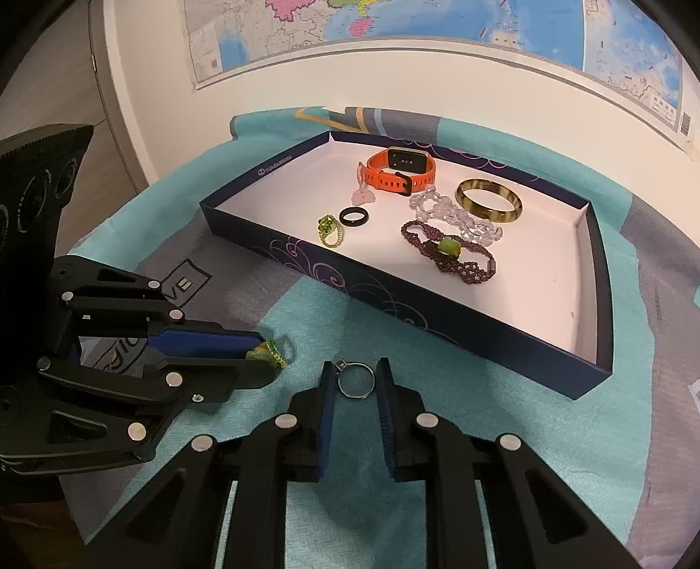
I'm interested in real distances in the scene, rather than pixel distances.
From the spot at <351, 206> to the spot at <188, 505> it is 218 mm.
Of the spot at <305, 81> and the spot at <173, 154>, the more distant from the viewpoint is the spot at <173, 154>.
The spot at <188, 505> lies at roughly 39 mm from the camera.
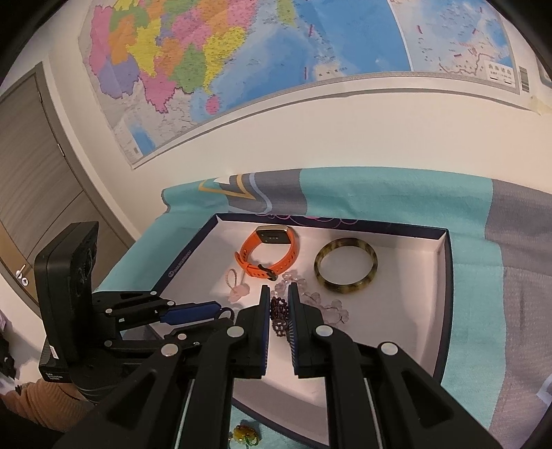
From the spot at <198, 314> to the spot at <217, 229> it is 151 mm.
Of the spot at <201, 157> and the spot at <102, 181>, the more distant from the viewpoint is the spot at <102, 181>.
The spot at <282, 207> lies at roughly 330 mm from the camera.
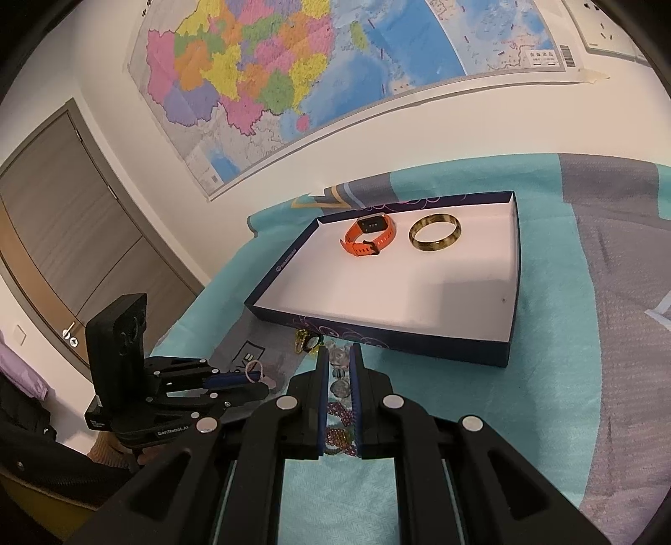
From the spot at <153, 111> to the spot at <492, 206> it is 911 mm.
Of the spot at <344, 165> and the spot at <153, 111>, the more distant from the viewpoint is the spot at <153, 111>.
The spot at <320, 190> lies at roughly 471 mm from the camera.
